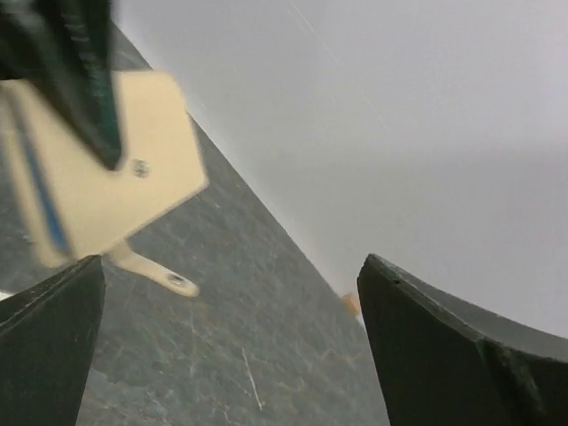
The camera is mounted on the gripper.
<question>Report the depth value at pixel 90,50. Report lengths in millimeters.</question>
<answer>172 mm</answer>
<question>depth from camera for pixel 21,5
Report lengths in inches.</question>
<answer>5.5 in</answer>
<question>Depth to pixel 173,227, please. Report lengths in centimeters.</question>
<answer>53.0 cm</answer>
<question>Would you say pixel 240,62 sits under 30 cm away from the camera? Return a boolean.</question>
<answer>false</answer>
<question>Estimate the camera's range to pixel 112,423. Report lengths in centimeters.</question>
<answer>33.7 cm</answer>
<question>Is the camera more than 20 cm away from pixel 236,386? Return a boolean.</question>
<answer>true</answer>
